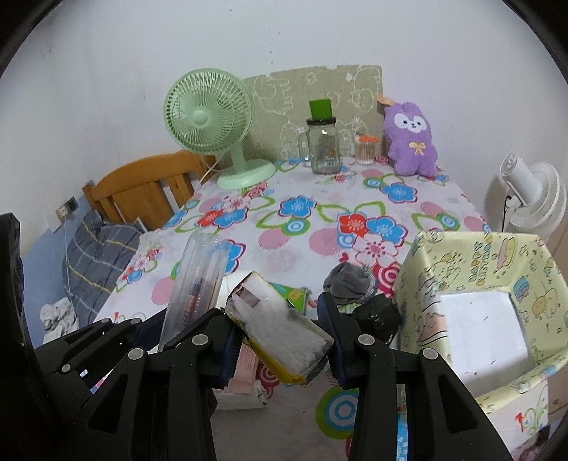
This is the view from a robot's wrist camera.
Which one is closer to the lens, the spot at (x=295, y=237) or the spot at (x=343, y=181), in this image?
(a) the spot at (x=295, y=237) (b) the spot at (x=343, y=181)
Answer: a
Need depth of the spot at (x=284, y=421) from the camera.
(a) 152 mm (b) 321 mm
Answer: a
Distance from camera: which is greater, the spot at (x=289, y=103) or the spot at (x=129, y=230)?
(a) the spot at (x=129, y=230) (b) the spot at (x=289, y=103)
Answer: a
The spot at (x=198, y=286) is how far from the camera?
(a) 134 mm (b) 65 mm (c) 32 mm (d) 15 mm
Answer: a
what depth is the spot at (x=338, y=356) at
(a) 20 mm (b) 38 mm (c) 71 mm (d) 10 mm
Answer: c
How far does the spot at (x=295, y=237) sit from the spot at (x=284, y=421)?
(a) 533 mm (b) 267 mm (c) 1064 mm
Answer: b
